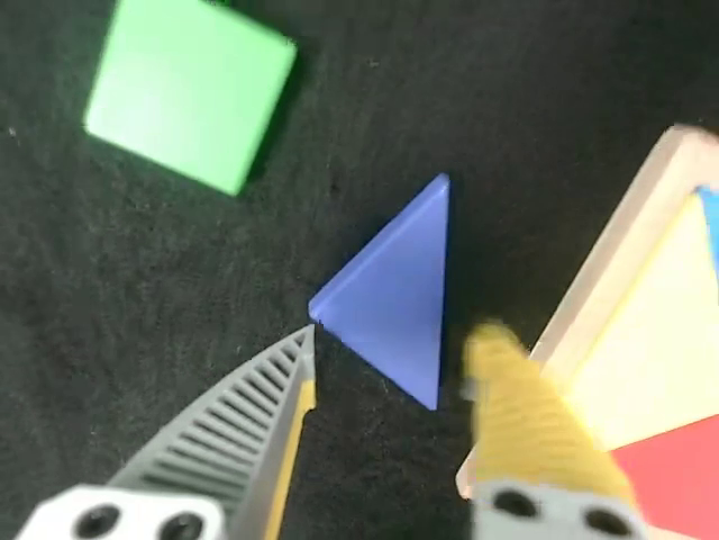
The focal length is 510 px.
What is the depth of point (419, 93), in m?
0.11
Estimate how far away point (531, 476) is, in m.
0.08
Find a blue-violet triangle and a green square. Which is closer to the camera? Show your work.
Blue-violet triangle: at (393, 295), depth ≈ 12.6 cm
Green square: at (192, 91), depth ≈ 10.3 cm
Compare the depths: 10.3 < 12.6
Closer: green square
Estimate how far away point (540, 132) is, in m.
0.12
